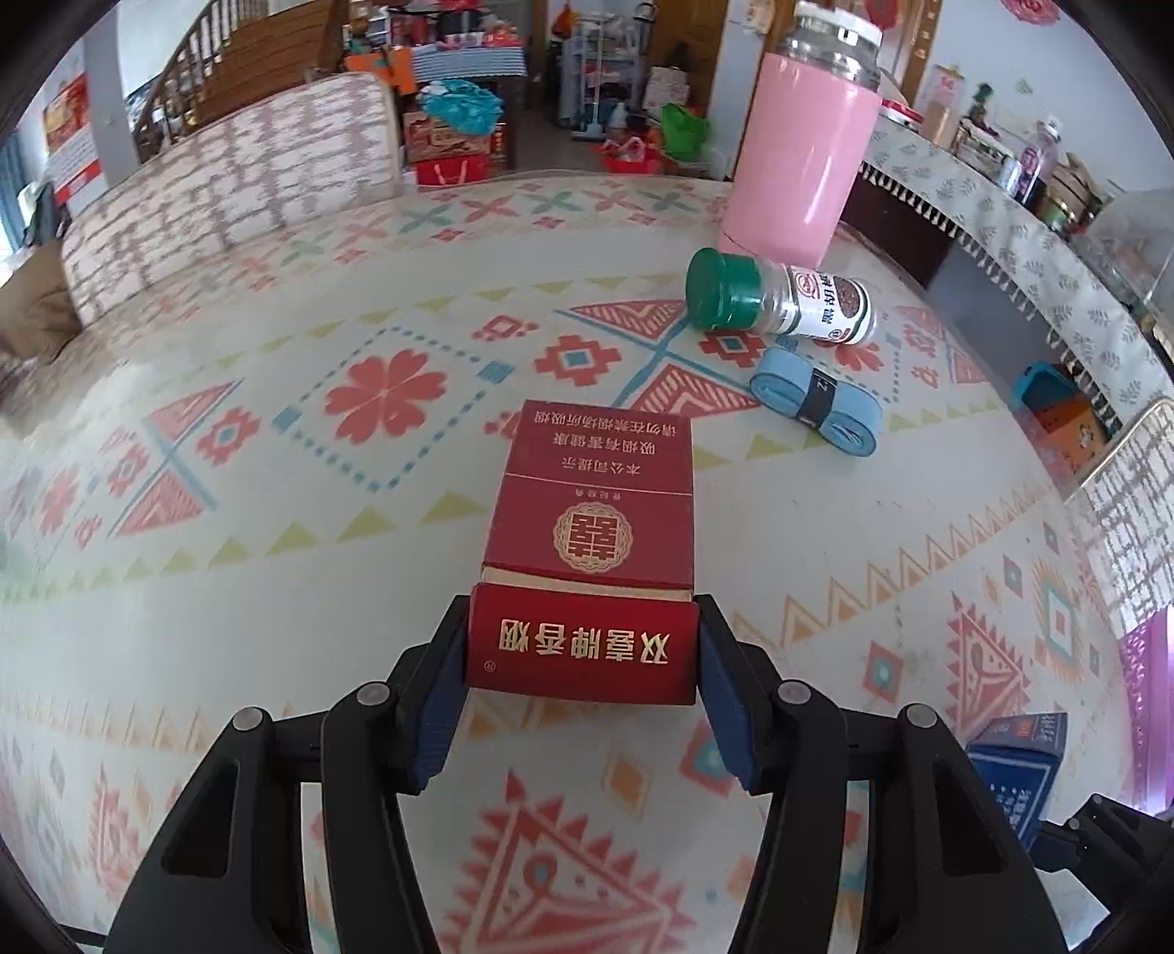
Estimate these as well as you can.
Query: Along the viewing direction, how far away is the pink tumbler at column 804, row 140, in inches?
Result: 6.2 in.
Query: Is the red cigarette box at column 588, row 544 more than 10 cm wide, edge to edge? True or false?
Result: False.
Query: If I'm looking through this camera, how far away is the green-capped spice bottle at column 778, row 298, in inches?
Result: 7.2 in.
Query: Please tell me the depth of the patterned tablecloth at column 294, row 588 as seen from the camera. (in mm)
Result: 129 mm.
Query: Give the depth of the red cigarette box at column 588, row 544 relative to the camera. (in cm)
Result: 11.4 cm.
